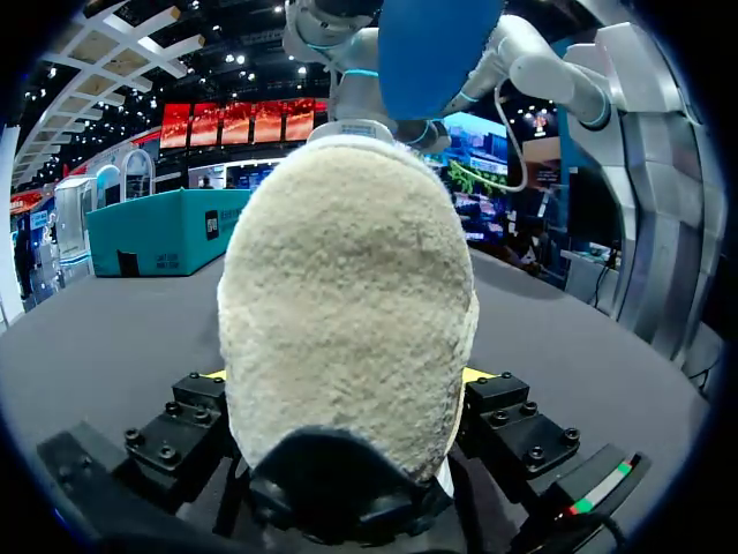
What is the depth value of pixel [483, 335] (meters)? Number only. 0.200
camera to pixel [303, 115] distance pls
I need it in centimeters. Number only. 434.2
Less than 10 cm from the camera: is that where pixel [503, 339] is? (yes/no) no
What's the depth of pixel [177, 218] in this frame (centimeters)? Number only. 29.4
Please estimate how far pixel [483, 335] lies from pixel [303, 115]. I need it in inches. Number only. 219.0
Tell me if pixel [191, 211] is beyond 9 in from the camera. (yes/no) yes
